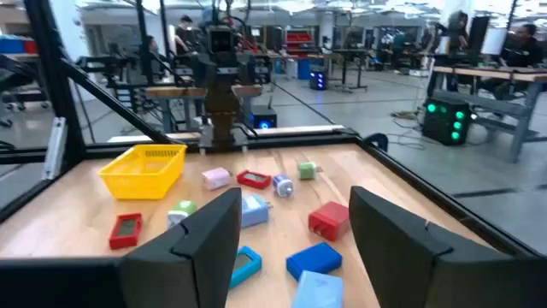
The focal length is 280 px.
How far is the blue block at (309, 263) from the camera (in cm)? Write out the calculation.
Actual span ≈ 6.5 cm
Opposite edges: (289, 272), (337, 252)
Apparent span = sqrt((337 - 289)^2 + (272 - 252)^2) = 52 px
Distance from the camera = focal length * actual span / apparent span = 280 * 6.5 / 52 = 35.0 cm
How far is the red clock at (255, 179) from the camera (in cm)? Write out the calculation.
Actual span ≈ 6.8 cm
Opposite edges: (237, 175), (269, 183)
Apparent span = sqrt((269 - 237)^2 + (183 - 175)^2) = 33 px
Distance from the camera = focal length * actual span / apparent span = 280 * 6.8 / 33 = 57.7 cm
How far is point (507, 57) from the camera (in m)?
3.143
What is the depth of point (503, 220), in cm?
184.4
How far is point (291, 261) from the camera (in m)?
0.333
